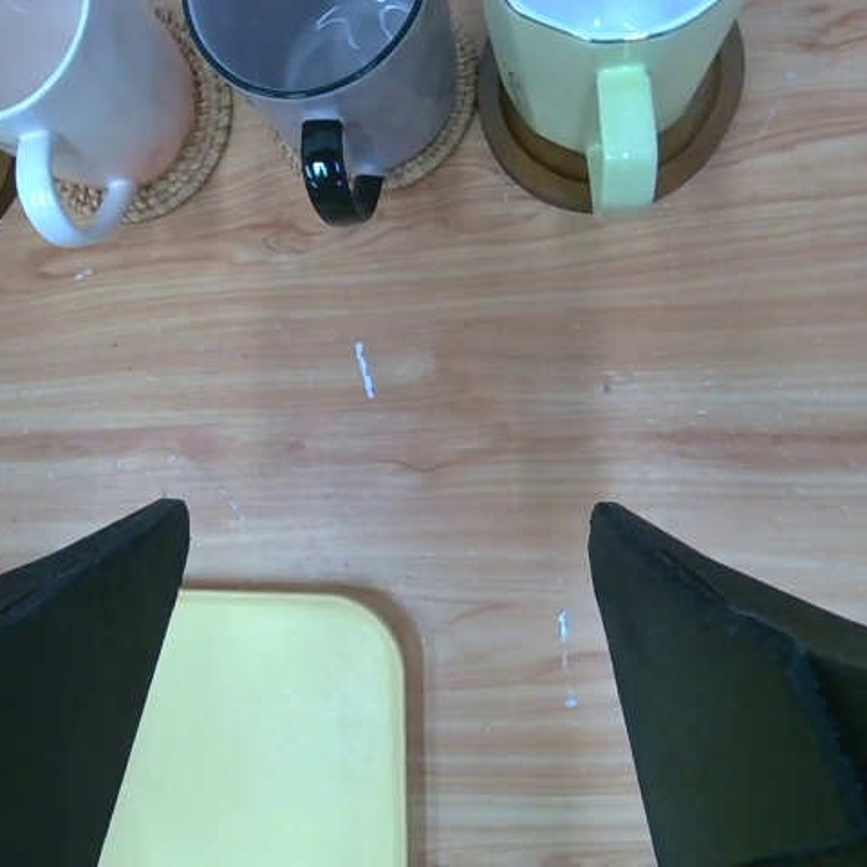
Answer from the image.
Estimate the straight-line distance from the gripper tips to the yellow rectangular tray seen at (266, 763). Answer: 22.8 centimeters.
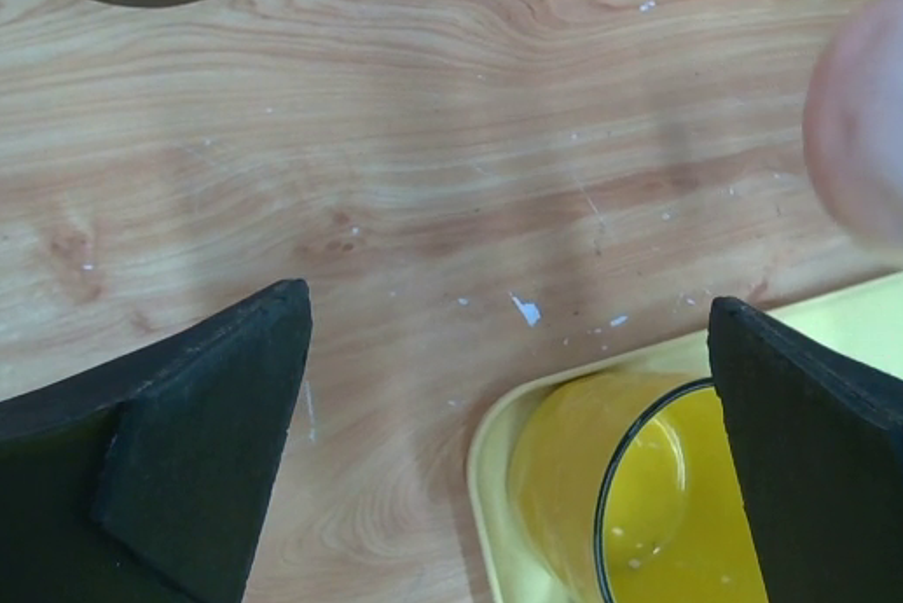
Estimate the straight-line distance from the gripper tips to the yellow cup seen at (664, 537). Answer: 17.4 centimeters.
